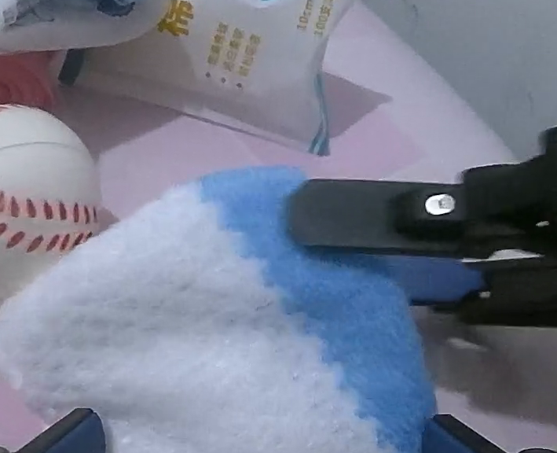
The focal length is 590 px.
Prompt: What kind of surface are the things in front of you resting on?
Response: They are resting on a pale pink surface.

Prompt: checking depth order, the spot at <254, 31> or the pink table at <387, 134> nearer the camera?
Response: The spot at <254, 31>.

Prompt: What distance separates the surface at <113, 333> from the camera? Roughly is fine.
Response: 14 cm.

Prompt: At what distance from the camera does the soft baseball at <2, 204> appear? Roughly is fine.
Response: 13 cm.

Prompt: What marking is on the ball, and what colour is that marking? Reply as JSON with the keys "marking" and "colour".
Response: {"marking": "stitching", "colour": "red"}

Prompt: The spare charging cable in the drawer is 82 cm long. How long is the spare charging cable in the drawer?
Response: The spare charging cable is 82 cm long.

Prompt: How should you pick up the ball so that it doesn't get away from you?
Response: Close your grip evenly on opposite sides of the ball, because it could roll if nudged.

